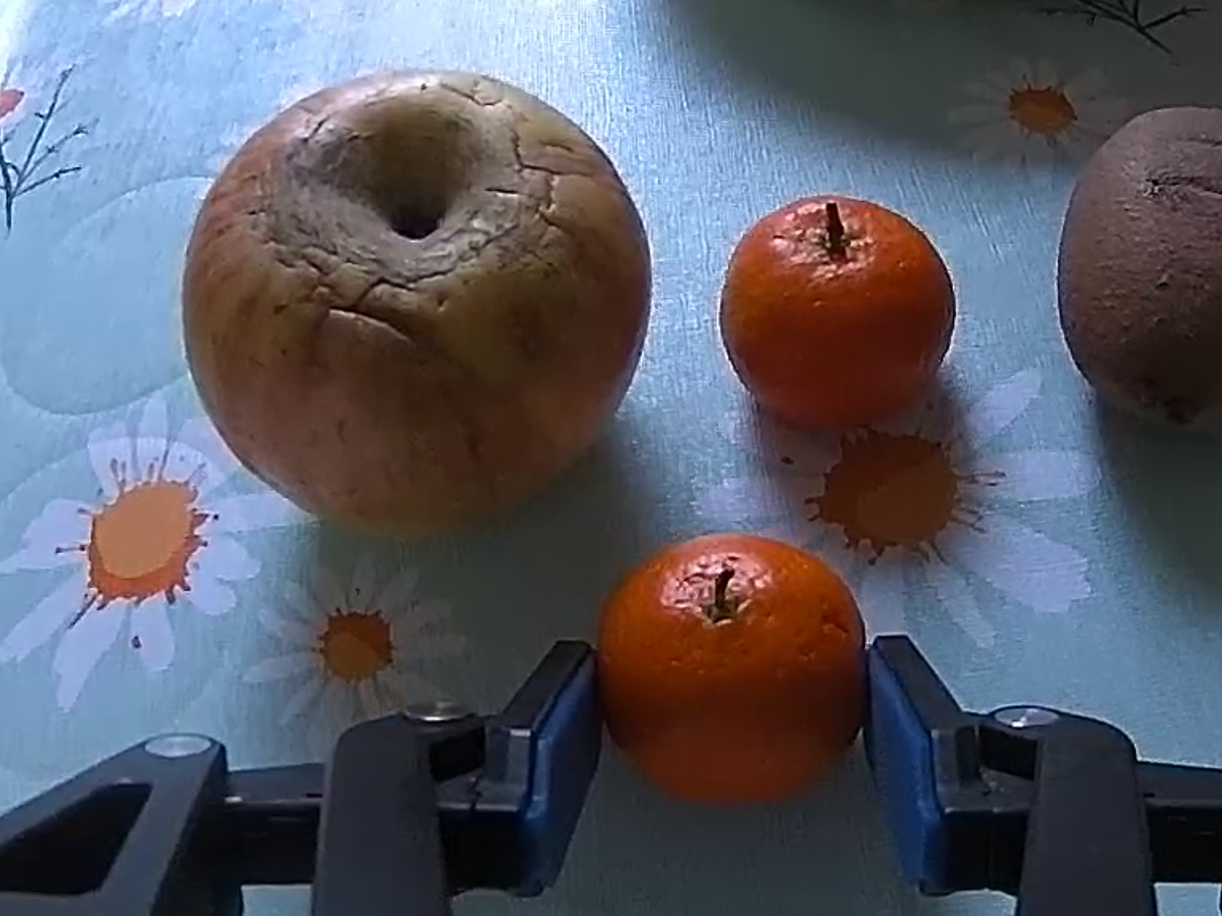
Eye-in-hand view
1. The apple at (x=413, y=300) — depth, in millimetres?
About 148 mm from the camera.
2. open gripper how much for the apple at (x=413, y=300), in millimetres?
About 67 mm across.
